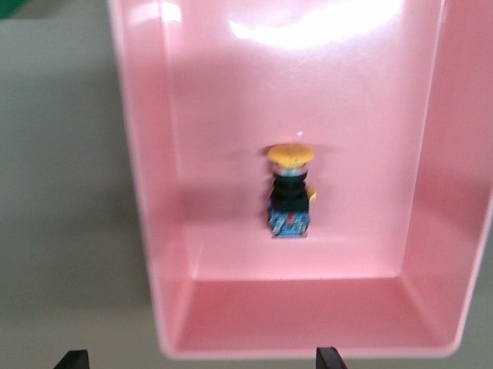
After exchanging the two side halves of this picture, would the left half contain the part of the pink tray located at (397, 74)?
Yes.
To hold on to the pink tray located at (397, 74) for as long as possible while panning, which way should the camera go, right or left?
Right.
